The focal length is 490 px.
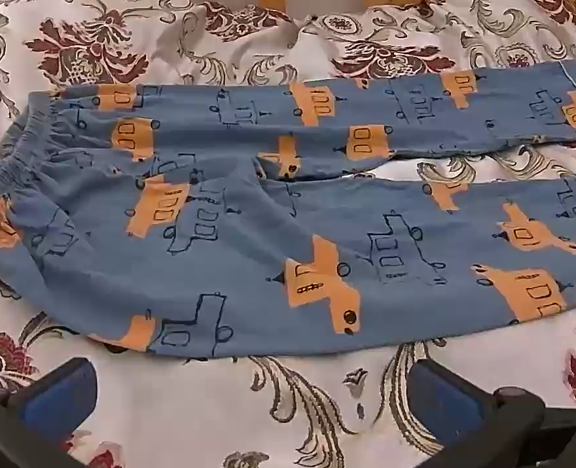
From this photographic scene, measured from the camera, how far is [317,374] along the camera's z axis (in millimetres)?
239

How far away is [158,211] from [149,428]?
0.621 feet

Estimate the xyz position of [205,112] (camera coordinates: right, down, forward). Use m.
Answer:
(-0.085, -0.128, 0.493)

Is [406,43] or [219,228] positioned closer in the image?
[219,228]

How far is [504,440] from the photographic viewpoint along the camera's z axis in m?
0.075

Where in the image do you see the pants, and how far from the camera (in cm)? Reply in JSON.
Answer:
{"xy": [312, 210], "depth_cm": 36.5}

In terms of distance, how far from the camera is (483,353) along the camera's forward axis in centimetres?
24.5

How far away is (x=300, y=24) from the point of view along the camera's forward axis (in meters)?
0.702

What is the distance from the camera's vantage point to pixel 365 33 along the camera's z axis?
691 mm

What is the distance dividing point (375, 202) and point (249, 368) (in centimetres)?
18.4

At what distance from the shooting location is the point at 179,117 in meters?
0.481

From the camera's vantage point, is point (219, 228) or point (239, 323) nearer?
point (239, 323)

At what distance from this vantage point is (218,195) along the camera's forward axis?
1.229 ft

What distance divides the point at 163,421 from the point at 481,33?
0.667 meters

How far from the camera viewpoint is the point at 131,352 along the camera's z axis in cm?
25.2

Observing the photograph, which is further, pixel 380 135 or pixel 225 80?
pixel 225 80

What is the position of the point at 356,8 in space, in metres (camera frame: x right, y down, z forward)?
(0.126, -0.397, 0.791)

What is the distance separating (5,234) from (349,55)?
0.476 metres
